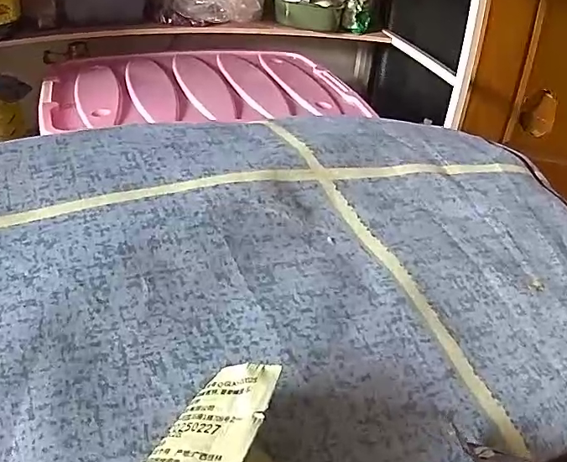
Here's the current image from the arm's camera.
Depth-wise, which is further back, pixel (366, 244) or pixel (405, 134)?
Pixel (405, 134)

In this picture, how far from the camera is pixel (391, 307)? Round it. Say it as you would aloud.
Eighteen centimetres

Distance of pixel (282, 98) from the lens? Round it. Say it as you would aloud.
Eighty-five centimetres

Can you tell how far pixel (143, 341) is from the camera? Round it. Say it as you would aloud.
Fifteen centimetres

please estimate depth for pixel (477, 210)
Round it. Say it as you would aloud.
Twenty-five centimetres

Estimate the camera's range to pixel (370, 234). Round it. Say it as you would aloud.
Twenty-one centimetres

